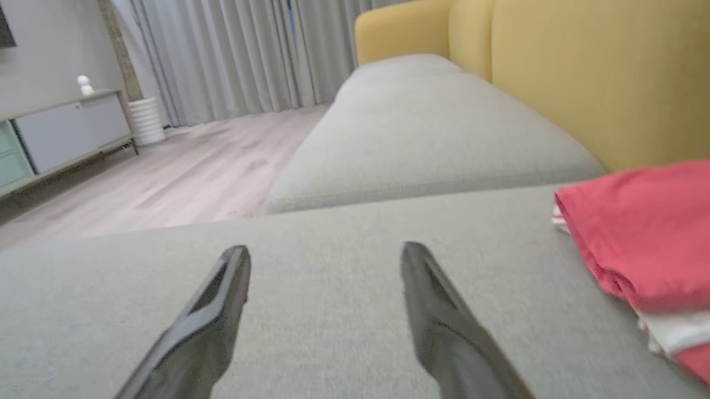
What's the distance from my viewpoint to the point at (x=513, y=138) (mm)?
About 695 mm

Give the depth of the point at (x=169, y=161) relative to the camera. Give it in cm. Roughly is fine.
About 259 cm

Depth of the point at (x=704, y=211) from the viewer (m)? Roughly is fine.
About 0.26 m

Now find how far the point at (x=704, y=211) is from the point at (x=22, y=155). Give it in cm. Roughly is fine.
About 266 cm

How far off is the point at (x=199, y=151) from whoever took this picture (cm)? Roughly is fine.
About 273 cm

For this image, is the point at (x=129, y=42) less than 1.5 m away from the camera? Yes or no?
No

